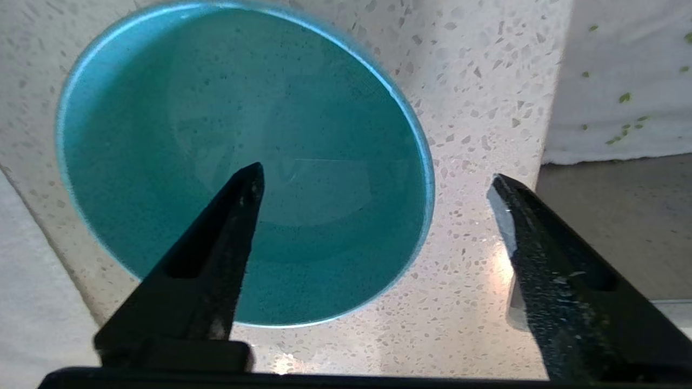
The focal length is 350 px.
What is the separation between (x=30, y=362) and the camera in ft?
0.74

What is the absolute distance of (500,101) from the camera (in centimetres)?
15.5

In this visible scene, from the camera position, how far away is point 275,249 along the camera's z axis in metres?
0.17

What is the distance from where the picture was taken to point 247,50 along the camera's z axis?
14.4 cm

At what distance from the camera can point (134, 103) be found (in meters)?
0.14

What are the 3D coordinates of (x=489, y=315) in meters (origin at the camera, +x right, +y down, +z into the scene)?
(0.088, 0.074, 0.214)

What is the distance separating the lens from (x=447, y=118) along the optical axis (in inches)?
6.24

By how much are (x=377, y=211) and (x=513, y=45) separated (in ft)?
0.30

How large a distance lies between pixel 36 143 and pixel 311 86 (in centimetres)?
13.1

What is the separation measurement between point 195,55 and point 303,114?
0.163 feet

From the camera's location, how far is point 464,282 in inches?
7.94

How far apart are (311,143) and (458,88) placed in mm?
70

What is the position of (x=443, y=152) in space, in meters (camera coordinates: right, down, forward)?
(0.046, -0.021, 0.166)

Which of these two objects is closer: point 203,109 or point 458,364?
point 203,109

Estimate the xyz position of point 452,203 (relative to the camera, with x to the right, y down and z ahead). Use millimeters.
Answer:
(54, 4, 179)

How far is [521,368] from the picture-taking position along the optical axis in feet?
0.78

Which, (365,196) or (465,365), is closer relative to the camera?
(365,196)

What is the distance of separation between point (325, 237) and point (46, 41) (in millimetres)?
143

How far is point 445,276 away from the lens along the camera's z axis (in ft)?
0.65

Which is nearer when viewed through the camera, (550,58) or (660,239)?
(550,58)

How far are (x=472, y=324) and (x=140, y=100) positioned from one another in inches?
8.50
